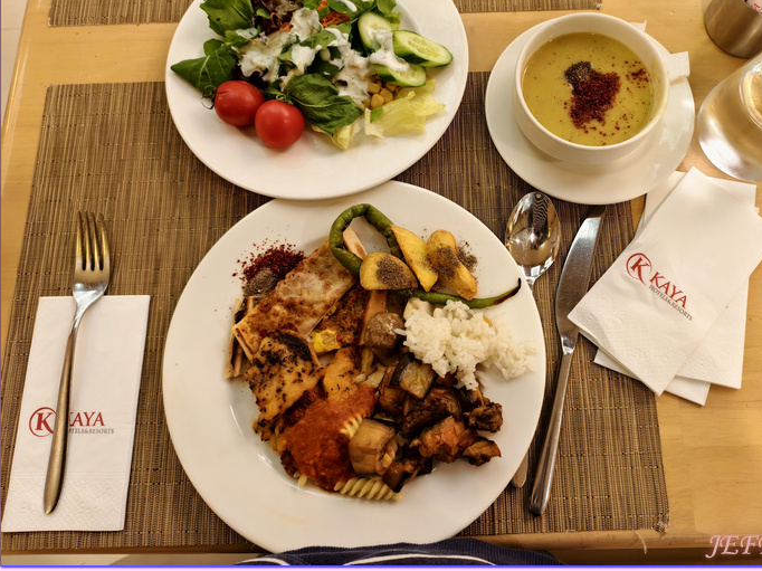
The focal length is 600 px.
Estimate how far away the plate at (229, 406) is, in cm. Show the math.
Endpoints: (161, 366), (547, 366)
Actual span ≈ 27.4 cm
Span in pixels = 547 - 161 = 386 px
Depth = focal length · actual span / span in pixels = 600 · 27.4 / 386 = 42.6 cm
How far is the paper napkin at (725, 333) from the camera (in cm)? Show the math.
Endpoints: (739, 182), (671, 394)
Actual span ≈ 16.7 cm
Span in pixels = √((739 - 671)² + (394 - 182)²) = 223 px
Depth = focal length · actual span / span in pixels = 600 · 16.7 / 223 = 44.9 cm
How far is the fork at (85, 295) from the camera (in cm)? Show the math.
Endpoints: (91, 211), (53, 511)
Actual span ≈ 21.7 cm
Span in pixels = √((91 - 53)² + (511 - 211)²) = 302 px
Depth = focal length · actual span / span in pixels = 600 · 21.7 / 302 = 43.1 cm
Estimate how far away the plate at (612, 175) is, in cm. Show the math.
Endpoints: (484, 112), (694, 112)
Actual span ≈ 16.9 cm
Span in pixels = 694 - 484 = 210 px
Depth = focal length · actual span / span in pixels = 600 · 16.9 / 210 = 48.3 cm
